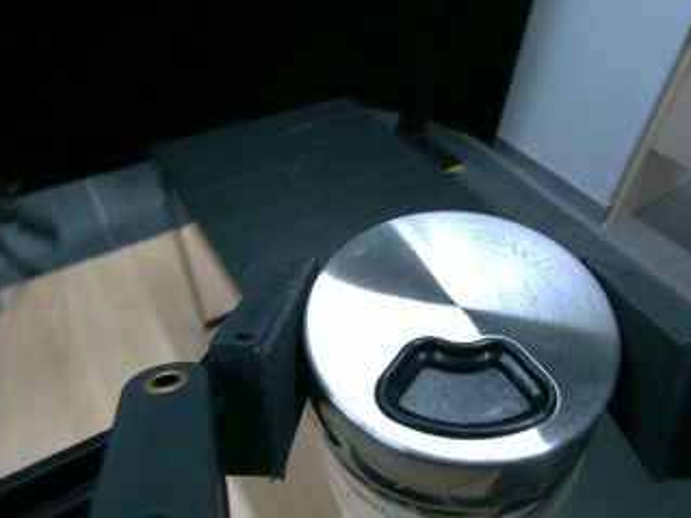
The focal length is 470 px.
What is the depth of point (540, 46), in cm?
151.6
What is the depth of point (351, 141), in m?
0.415
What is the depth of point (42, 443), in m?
0.396
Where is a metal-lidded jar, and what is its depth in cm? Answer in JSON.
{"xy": [462, 350], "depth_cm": 7.9}
